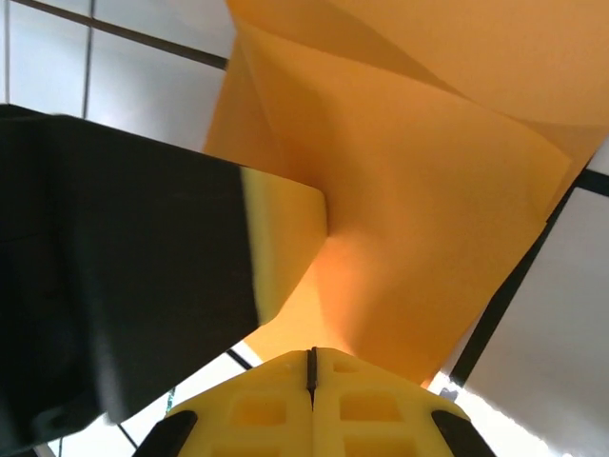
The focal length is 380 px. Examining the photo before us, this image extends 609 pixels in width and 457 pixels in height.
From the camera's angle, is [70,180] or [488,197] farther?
[488,197]

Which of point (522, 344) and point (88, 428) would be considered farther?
point (88, 428)

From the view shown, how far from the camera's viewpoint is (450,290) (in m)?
0.093

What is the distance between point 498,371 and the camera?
3.54 inches

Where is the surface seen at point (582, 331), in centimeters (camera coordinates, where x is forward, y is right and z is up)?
(7.9, 5.9, -2.1)

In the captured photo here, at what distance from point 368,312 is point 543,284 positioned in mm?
44

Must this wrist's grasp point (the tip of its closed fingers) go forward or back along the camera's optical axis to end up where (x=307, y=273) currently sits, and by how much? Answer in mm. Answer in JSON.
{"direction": "forward", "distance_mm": 25}

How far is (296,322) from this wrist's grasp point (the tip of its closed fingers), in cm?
3.1

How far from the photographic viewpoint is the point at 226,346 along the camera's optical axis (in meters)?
0.080

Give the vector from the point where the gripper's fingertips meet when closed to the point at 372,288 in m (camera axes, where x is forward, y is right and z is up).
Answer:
(0.013, 0.017, 0.019)

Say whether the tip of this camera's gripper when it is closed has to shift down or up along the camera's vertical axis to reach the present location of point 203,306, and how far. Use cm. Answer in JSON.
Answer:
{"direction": "up", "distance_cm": 2.0}

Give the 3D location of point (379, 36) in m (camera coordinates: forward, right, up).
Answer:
(0.096, 0.019, 0.050)

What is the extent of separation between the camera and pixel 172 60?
0.143 m

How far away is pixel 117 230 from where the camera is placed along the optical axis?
0.065m

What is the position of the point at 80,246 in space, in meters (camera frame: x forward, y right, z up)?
(0.063, -0.038, -0.002)

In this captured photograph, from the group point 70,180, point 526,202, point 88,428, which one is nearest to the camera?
point 70,180

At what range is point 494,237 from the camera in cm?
8.6

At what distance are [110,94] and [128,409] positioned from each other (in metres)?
0.149

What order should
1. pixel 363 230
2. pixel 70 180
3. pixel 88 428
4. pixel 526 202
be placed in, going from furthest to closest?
pixel 88 428, pixel 363 230, pixel 526 202, pixel 70 180

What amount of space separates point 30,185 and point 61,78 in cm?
17.3

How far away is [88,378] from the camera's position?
0.072m

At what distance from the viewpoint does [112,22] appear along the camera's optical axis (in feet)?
0.534

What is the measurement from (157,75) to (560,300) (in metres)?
0.155

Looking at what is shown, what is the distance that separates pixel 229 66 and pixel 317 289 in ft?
0.262

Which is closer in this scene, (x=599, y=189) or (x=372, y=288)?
(x=599, y=189)

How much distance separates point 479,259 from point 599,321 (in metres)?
0.026

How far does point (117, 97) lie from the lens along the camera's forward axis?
0.169m
